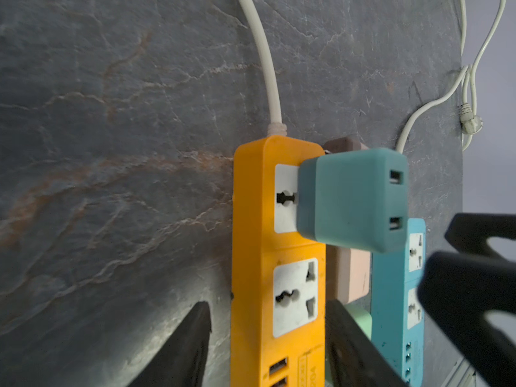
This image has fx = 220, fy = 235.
Operator: With the camera looking straight north, which compass direction, west or east, leads from the orange socket strip seen at (269, 360) toward the blue power strip seen at (398, 342)? Return JSON.
Robot: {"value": "east"}
Operator: If the robot visits the blue power strip seen at (398, 342) first and then the orange socket strip seen at (269, 360), which way does it travel between them, left or right? Return JSON.
Robot: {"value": "left"}
